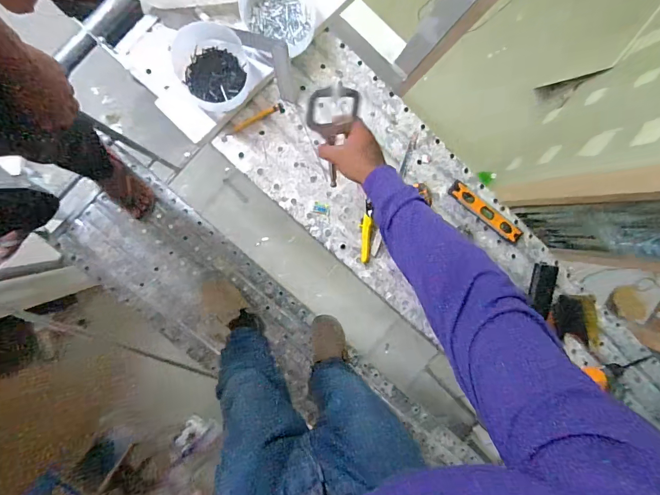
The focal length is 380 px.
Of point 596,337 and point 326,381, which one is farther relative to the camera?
point 326,381

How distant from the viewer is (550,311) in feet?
3.21

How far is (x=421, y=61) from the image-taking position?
129.1 cm

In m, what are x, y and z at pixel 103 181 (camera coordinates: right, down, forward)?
(-0.694, -0.201, 1.168)

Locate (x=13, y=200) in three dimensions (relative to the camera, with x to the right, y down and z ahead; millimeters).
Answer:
(-918, -136, 1107)

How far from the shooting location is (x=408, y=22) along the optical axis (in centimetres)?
215.1

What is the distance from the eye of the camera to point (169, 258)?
1252 mm

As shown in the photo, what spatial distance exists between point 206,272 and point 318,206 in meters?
0.58

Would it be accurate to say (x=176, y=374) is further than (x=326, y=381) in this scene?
Yes

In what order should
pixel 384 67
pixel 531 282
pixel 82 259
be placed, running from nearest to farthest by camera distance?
pixel 531 282 < pixel 82 259 < pixel 384 67

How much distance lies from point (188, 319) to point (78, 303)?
99.5 centimetres

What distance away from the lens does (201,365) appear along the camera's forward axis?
129.7 cm

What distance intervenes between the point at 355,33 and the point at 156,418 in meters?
2.35

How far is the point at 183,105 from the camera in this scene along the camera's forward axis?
0.83 meters

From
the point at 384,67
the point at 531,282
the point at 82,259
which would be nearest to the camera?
the point at 531,282

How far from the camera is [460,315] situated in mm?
412

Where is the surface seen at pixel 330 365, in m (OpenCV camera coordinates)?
(0.001, 0.416, 1.331)

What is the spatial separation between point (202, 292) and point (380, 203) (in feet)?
3.01

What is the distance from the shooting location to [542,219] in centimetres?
189.2

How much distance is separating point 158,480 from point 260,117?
235.2cm

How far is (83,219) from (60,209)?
7.2cm

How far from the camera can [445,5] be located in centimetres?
106.4

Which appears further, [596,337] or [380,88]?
[596,337]
